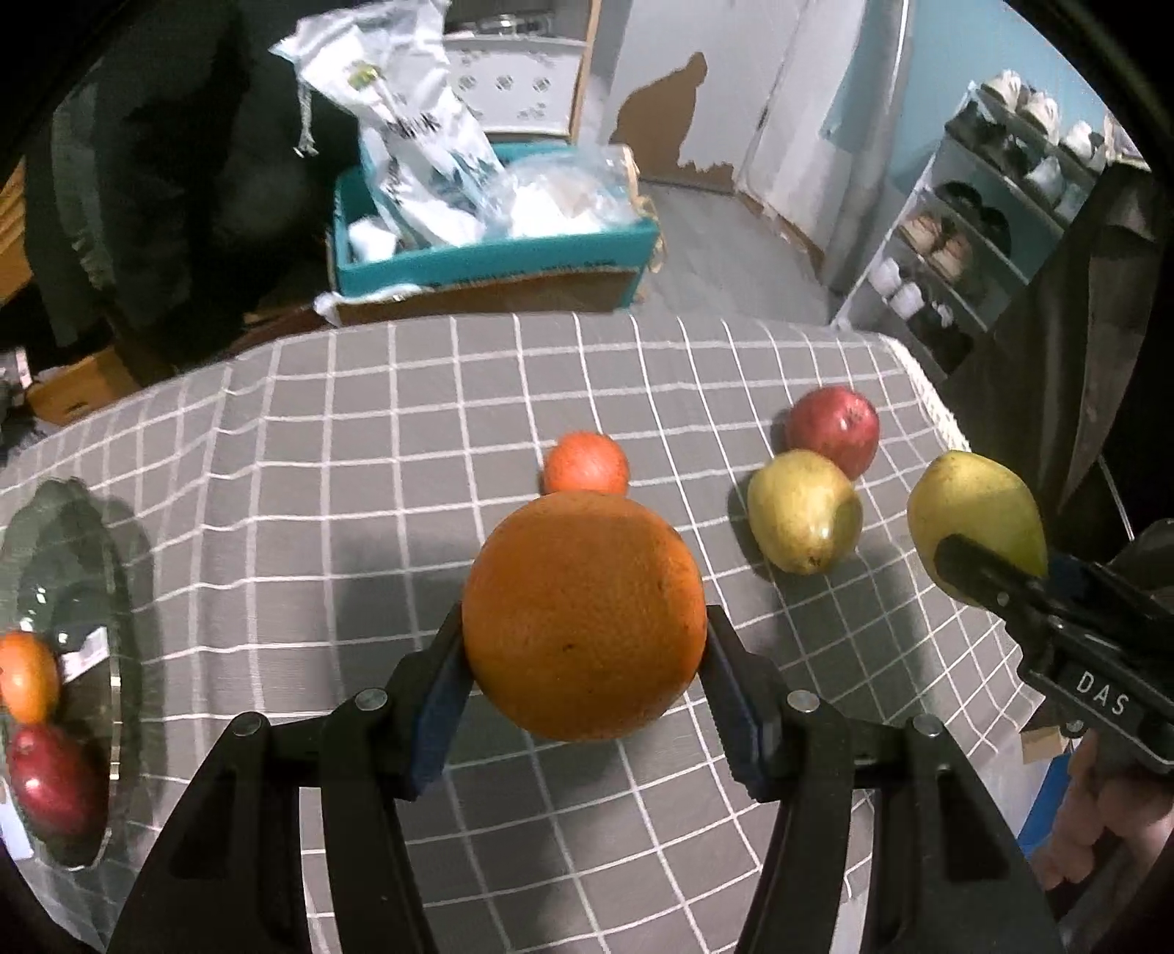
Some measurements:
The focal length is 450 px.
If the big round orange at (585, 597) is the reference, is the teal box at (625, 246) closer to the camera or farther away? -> Farther.
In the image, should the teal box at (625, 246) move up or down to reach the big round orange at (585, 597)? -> Down.
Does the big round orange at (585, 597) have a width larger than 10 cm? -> No.
